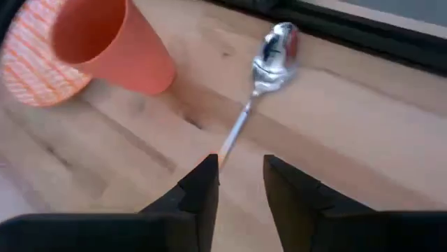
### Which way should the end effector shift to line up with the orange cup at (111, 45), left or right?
left

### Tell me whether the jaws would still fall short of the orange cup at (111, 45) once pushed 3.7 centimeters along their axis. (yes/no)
yes

